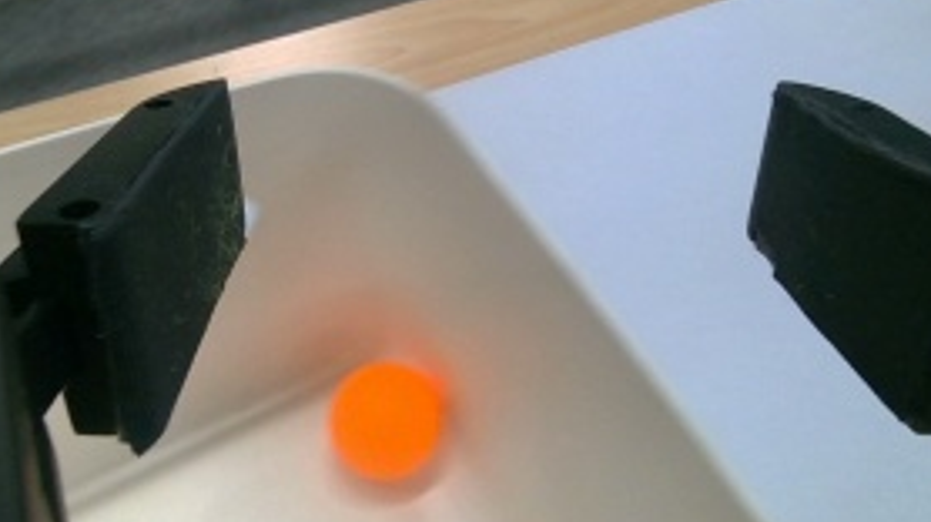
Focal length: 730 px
The orange ball — depth? No need to be exact. 26 centimeters.
8 centimeters wide hole, the orange ball pass or not
Return a boolean. True
